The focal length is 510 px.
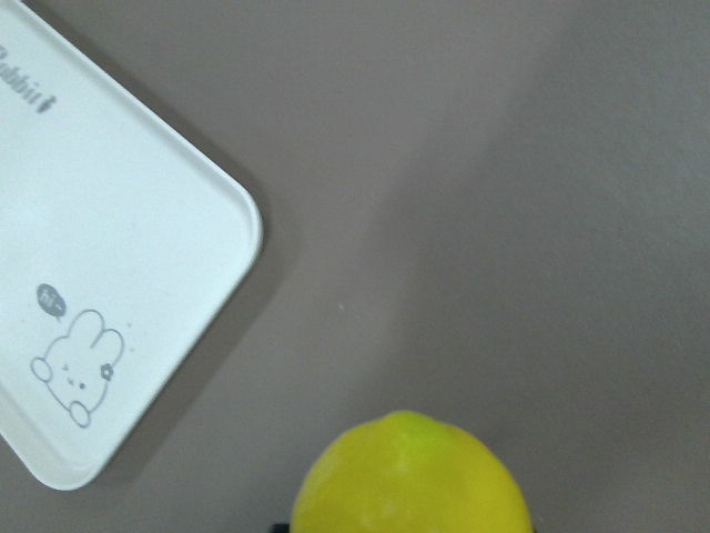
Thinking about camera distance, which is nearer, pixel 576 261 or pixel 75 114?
pixel 576 261

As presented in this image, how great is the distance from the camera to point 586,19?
0.26 m

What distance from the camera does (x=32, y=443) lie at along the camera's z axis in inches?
12.89

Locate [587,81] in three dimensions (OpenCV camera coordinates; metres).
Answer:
(0.115, -0.091, 0.255)

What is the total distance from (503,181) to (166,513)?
0.27 meters

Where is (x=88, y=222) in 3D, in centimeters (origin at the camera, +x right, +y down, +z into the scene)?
(-17.4, -2.7, 33.2)

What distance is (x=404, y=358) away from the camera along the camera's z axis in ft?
0.89

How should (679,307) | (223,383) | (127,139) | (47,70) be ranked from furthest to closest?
(47,70)
(127,139)
(223,383)
(679,307)

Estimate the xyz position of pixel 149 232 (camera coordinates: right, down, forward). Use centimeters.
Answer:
(-12.9, -2.0, 31.8)

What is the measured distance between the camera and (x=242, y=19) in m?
0.31

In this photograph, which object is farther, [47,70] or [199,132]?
[47,70]

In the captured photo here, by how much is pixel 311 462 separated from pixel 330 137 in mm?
181

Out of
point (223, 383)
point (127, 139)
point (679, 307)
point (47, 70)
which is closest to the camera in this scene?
point (679, 307)

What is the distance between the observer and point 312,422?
0.927 feet

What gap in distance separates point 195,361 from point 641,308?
24.2cm

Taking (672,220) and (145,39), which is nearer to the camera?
(672,220)

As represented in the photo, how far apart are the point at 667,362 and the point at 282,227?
20.7 centimetres

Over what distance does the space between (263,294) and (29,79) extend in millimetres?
235

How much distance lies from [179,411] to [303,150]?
6.73 inches

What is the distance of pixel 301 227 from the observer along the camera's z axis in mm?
293

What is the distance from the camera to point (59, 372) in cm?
33.0

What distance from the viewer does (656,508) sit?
0.767 feet

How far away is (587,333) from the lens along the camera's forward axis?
24.7 cm
